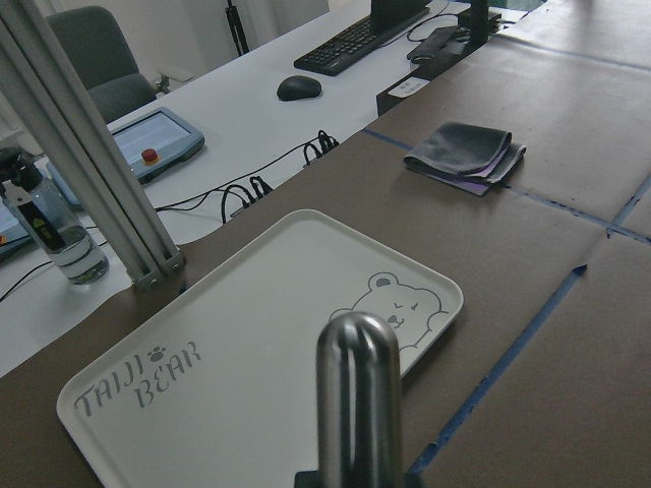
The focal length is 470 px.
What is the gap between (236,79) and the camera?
124.8 cm

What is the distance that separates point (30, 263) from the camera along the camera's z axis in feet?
2.665

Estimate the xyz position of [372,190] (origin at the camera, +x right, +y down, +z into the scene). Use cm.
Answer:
(6.6, -7.9, 66.8)

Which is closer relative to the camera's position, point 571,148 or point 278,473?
point 278,473

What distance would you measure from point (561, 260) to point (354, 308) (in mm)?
237

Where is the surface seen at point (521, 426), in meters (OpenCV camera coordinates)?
(0.168, 0.155, 0.408)

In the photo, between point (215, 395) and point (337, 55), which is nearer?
point (215, 395)

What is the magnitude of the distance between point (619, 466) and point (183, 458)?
0.370 m

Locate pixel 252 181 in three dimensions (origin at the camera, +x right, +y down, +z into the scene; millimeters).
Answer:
(-122, -109, 790)

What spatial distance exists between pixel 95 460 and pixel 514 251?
48.7cm

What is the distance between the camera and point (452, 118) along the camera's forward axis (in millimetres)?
769

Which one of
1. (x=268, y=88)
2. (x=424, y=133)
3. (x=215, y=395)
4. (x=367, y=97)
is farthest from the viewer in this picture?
(x=268, y=88)

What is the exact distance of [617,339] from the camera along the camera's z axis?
1.477 feet

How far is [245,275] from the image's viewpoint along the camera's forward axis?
0.587 meters

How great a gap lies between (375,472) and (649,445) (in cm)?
37.9

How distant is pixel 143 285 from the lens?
58.9 cm

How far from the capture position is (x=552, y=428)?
0.402 metres

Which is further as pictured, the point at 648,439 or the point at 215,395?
the point at 215,395

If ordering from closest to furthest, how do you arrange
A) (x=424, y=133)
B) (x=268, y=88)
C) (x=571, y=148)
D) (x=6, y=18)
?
1. (x=6, y=18)
2. (x=571, y=148)
3. (x=424, y=133)
4. (x=268, y=88)

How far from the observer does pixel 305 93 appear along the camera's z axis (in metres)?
1.107

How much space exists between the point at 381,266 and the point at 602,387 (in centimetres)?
25.0

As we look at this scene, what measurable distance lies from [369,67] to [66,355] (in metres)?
0.946

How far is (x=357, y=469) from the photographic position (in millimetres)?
115
